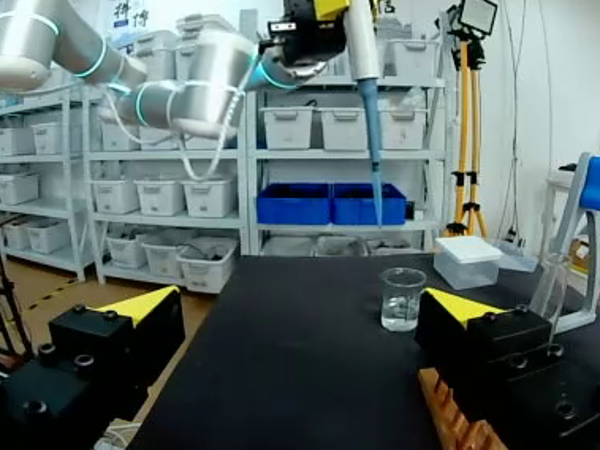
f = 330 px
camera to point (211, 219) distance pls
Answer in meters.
2.001

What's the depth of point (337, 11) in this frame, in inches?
10.4

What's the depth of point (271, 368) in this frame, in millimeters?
401

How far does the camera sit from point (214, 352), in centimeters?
42.6

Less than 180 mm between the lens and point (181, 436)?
no

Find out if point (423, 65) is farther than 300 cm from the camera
no

